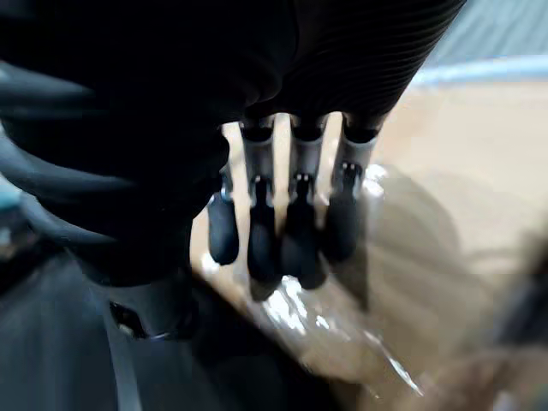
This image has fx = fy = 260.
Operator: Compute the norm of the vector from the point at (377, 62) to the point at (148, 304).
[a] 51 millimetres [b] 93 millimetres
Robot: b
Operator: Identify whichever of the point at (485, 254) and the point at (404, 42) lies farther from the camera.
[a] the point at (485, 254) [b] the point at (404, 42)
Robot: a
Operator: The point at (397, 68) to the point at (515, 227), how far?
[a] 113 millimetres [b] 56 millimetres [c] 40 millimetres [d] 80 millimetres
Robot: d
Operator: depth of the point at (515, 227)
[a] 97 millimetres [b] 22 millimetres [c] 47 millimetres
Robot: a
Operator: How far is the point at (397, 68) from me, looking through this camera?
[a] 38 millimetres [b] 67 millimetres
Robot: b
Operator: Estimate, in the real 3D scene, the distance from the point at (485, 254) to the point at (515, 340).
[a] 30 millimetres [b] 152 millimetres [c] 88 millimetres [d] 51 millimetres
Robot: a
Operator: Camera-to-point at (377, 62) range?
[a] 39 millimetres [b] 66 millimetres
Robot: b
